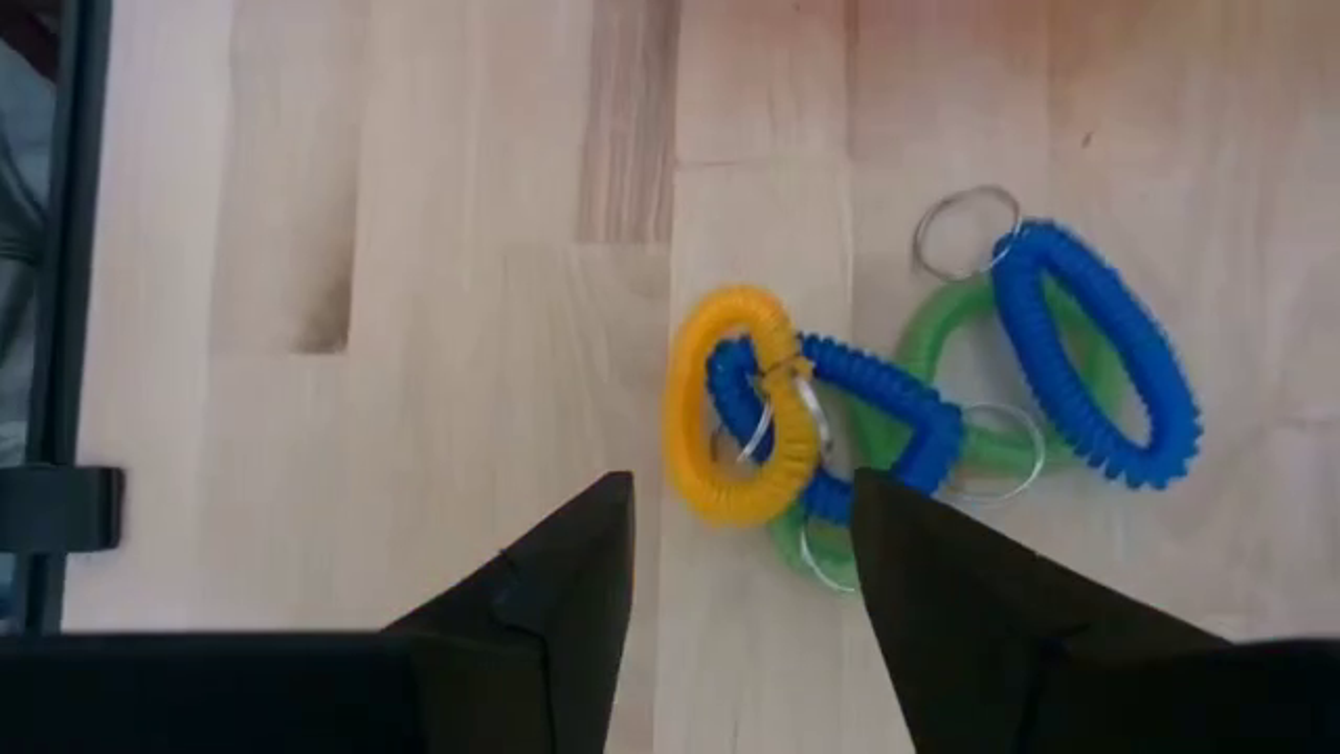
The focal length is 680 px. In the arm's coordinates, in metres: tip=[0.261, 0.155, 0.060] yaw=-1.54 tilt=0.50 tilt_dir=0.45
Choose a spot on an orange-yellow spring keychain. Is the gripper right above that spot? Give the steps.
Orange-yellow spring keychain: at (733, 501)
Where the gripper would land: (765, 483)
Gap right in the image ≈ -0.008 m
Gap up in the image ≈ -0.005 m
Image right, in the arm's axes = (cos(yaw), sin(yaw)) = (cos(-1.54), sin(-1.54)) = (0.031, -1.000)
Image up, in the arm's axes = (-sin(yaw), cos(yaw)) = (1.000, 0.031)
Move = gap right * image right + gap up * image up = -0.008 * (0.031, -1.000) + (-0.005) * (1.000, 0.031) = (-0.005, 0.008) m
Goal = tip + move = (0.261, 0.155) + (-0.005, 0.008) = (0.256, 0.163) m
Distance to move = sqrt((-0.005)^2 + 0.008^2) = 0.009 m
Lined up (within 0.02 m)? 0.009 < 0.02, so yes
